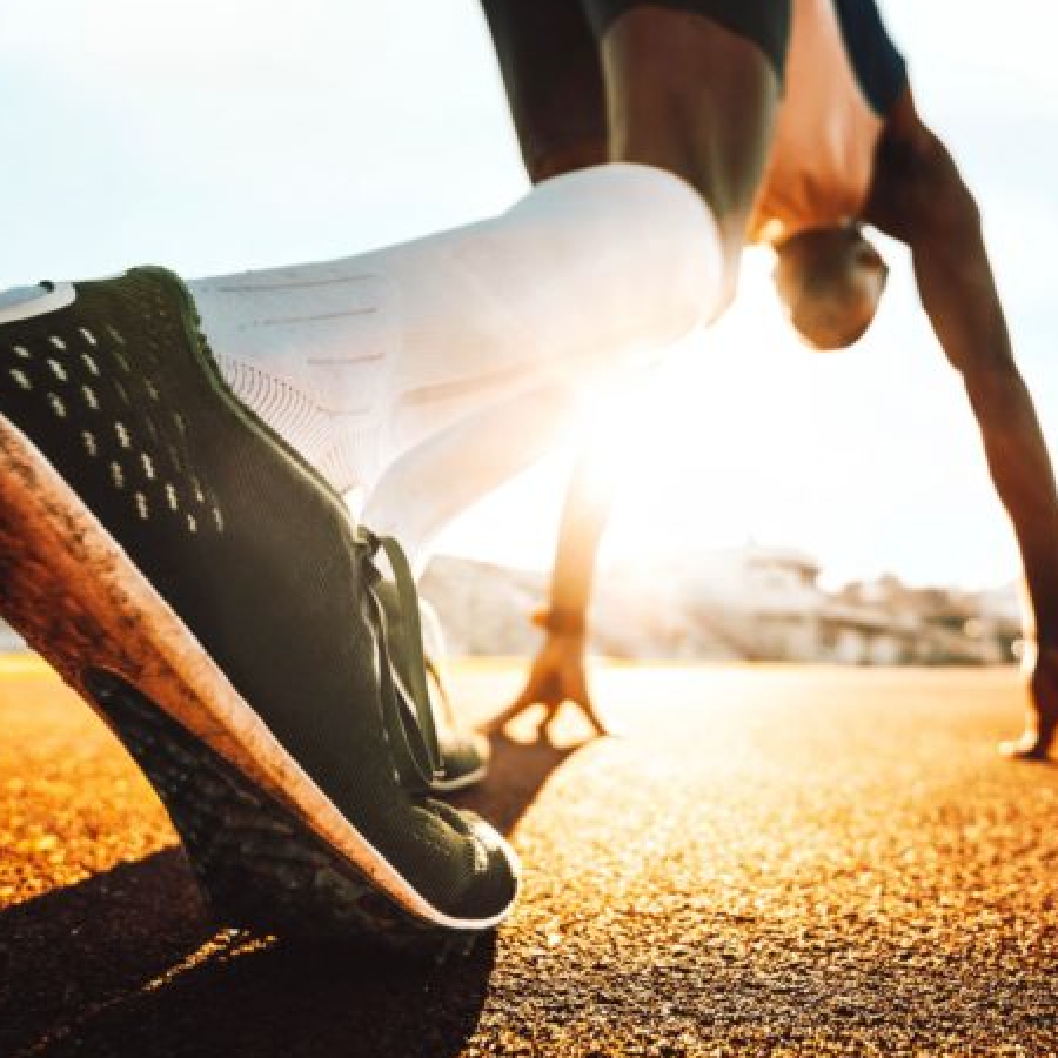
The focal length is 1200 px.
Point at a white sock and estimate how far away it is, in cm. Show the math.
Pixel: (466, 313)
Edges: (236, 389), (715, 238)
Apparent span = √((715 − 236)² + (389 − 238)²) = 502 px
True span ≈ 27.0 cm
Distance = focal length × true span / apparent span = 1200 × 27.0 / 502 = 64.5 cm
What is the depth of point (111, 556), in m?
0.494
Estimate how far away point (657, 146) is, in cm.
75.8
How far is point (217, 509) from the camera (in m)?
0.532
